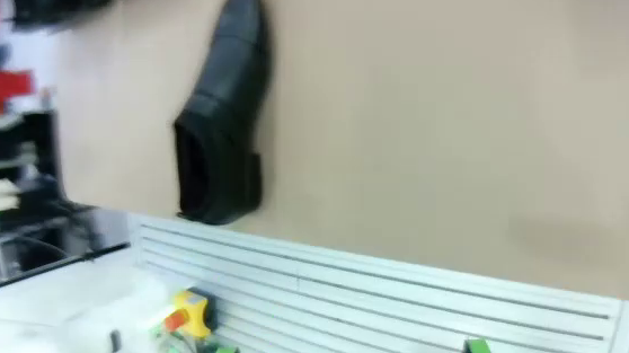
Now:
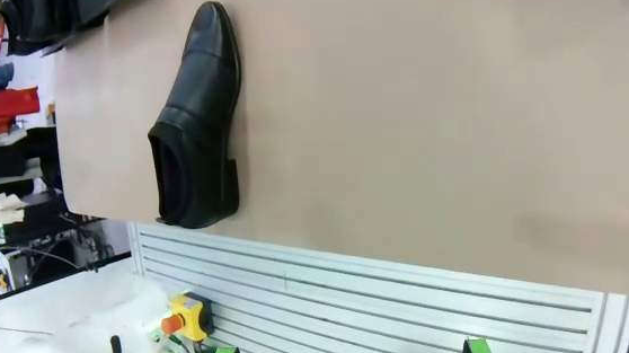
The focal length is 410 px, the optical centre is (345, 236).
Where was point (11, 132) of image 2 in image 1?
[5, 115]
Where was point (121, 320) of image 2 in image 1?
[121, 315]
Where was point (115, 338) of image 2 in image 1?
[115, 333]
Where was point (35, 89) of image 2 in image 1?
[30, 71]
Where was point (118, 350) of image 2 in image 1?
[118, 345]
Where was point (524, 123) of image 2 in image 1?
[569, 134]
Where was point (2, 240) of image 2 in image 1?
out of view
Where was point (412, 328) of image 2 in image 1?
[429, 331]
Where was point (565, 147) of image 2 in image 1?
[606, 160]
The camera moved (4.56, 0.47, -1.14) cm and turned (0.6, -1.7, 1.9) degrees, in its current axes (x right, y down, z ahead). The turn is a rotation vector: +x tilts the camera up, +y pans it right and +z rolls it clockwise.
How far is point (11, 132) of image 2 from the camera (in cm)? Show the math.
In image 1: (5, 115)
Lens distortion: too large to triangulate
Depth ≈ 144.7 cm
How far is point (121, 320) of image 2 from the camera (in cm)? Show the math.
In image 1: (121, 315)
Lens distortion: too large to triangulate
Depth ≈ 79.2 cm
